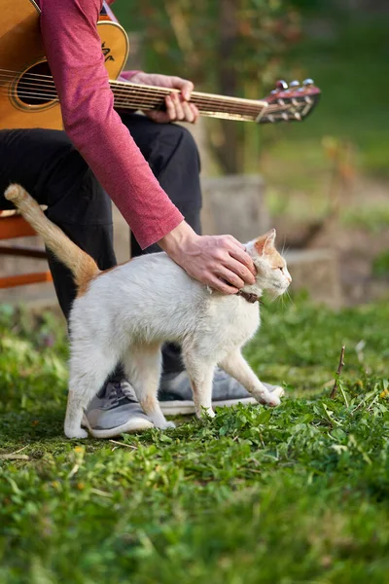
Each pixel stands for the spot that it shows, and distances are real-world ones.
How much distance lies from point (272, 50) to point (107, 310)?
4.28 metres

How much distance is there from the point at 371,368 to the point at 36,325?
1624mm

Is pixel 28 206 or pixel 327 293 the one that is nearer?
pixel 28 206

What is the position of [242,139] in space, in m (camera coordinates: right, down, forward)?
(0.37, -1.17, 6.52)

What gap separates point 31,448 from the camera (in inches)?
89.9

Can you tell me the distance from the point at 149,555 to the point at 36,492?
16.0 inches

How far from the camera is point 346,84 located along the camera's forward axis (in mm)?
12617

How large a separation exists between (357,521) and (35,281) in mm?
1729

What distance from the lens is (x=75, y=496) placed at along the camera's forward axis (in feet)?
5.77

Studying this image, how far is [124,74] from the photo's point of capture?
2957 millimetres

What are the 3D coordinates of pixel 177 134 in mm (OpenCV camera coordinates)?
(-55, -509, 2736)

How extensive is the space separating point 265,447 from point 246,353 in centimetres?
164

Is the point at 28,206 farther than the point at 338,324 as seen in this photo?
No

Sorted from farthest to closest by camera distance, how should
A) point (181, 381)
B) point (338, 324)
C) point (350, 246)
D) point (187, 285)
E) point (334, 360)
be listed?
1. point (350, 246)
2. point (338, 324)
3. point (334, 360)
4. point (181, 381)
5. point (187, 285)

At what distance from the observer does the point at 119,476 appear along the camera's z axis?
1.89m

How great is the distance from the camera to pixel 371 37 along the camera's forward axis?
14914 mm

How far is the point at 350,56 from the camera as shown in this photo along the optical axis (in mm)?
14039

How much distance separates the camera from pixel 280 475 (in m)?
1.86

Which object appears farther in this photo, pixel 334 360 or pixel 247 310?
pixel 334 360

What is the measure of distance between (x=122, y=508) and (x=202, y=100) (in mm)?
1635

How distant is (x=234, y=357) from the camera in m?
2.46

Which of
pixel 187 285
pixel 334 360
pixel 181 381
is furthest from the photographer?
pixel 334 360

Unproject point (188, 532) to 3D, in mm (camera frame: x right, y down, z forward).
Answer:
(-12, 447, 1567)
